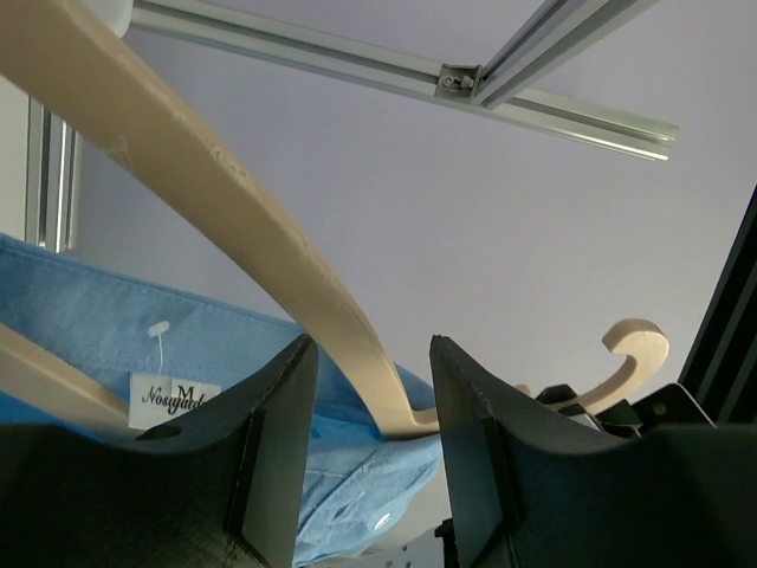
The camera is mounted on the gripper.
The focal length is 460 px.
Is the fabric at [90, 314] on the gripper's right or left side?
left

